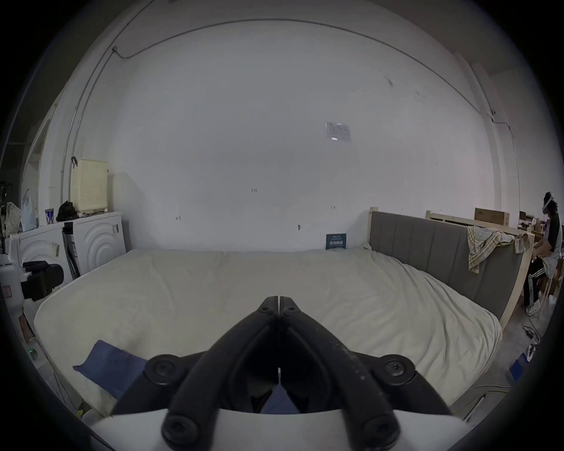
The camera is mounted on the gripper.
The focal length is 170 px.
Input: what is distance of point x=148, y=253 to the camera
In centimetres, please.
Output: About 99.0 cm
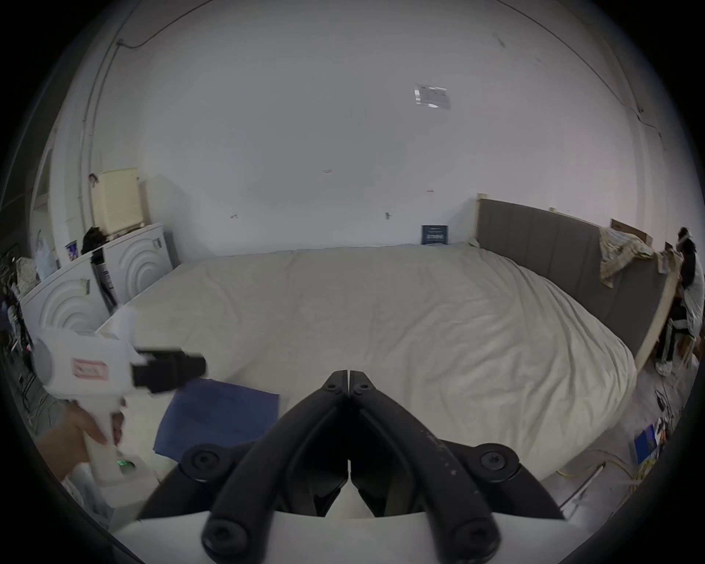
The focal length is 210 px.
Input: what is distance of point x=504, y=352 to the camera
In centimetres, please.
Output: About 37.6 cm
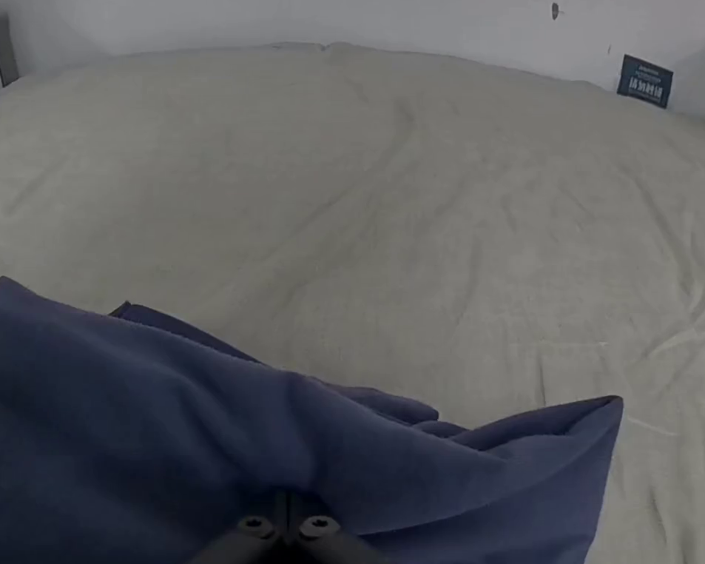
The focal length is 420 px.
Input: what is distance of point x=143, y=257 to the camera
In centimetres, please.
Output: About 20.7 cm
